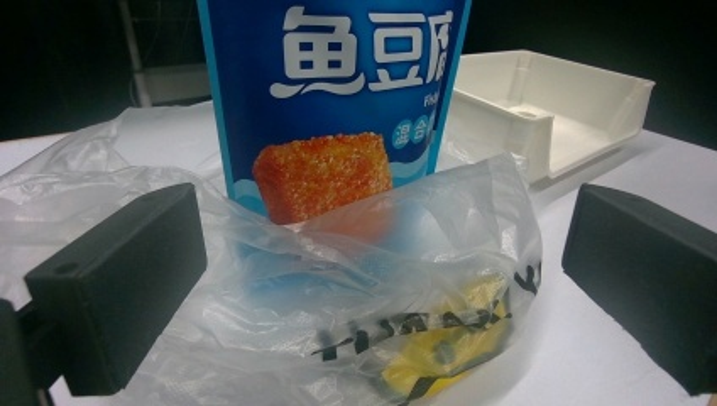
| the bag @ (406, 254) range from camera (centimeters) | 17.8 |
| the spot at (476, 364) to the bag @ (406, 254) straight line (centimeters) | 6.9 |
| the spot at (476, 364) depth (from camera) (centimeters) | 18.7 |
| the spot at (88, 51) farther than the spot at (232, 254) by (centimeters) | 136.2 |
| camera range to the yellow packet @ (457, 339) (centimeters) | 18.7 |
